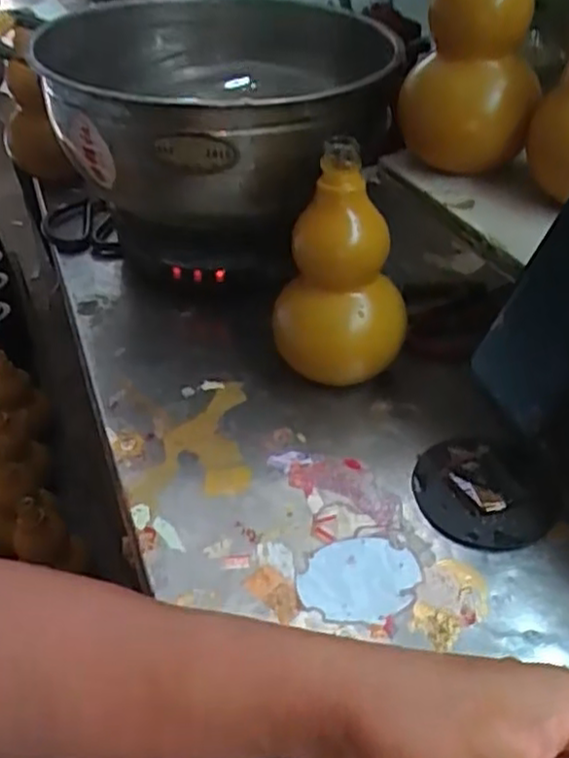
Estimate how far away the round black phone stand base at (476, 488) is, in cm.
46.0
